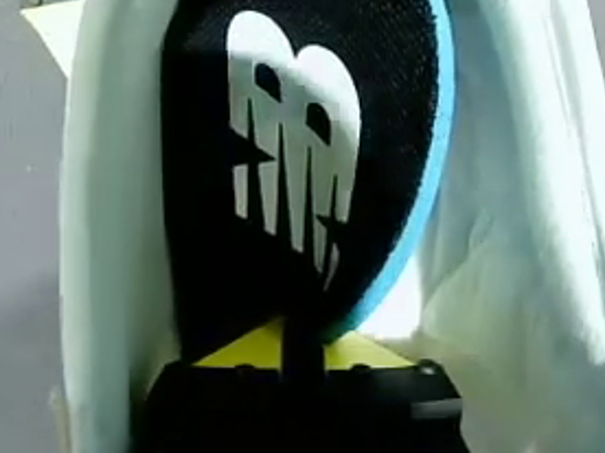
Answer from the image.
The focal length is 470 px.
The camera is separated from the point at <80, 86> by 5.2 centimetres.
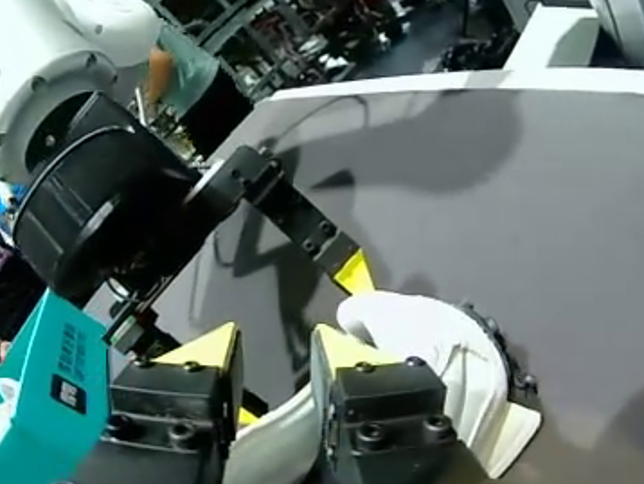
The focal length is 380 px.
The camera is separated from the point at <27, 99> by 13.2 centimetres.
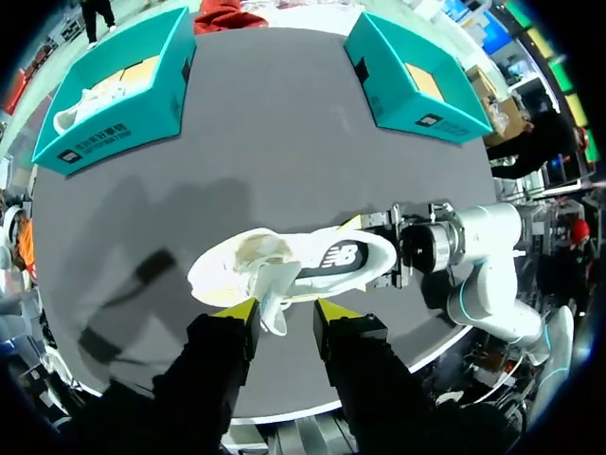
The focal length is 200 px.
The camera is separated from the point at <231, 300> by 24.4 centimetres.
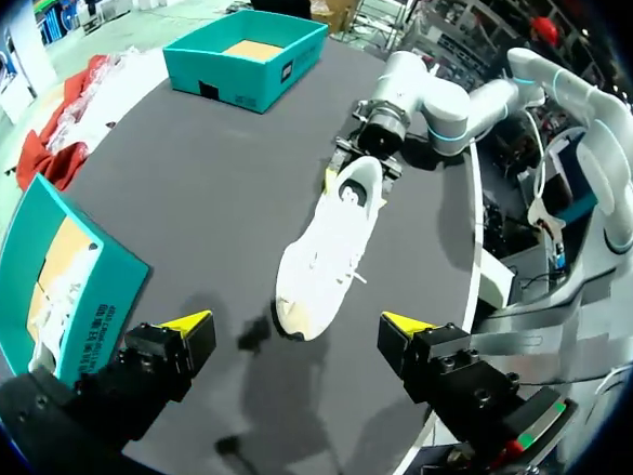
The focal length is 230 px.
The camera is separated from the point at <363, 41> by 231.1 centimetres.
